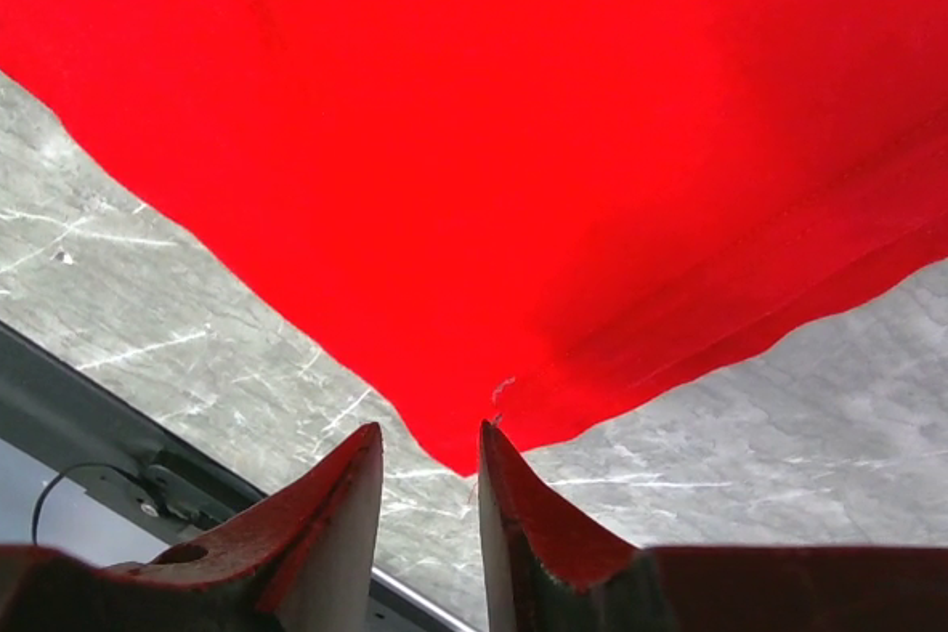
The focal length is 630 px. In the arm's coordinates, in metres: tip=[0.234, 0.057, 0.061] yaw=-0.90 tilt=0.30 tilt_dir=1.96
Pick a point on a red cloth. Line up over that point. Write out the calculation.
Red cloth: at (557, 196)
Going straight down, the gripper lands at: (483, 306)
Offset right in the image ≈ 0.017 m
Offset up in the image ≈ 0.039 m
Image right, in the arm's axes = (cos(yaw), sin(yaw)) = (cos(-0.90), sin(-0.90)) = (0.622, -0.783)
Image up, in the arm's axes = (-sin(yaw), cos(yaw)) = (0.783, 0.622)
Move = offset right × image right + offset up × image up = 0.017 × (0.622, -0.783) + 0.039 × (0.783, 0.622) = (0.041, 0.011) m
Goal = tip + move = (0.234, 0.057) + (0.041, 0.011) = (0.275, 0.068) m
Length of the move = √(0.041² + 0.011²) = 0.042 m
Lined up already (within 0.02 m)? 0.042 ≥ 0.02, so no
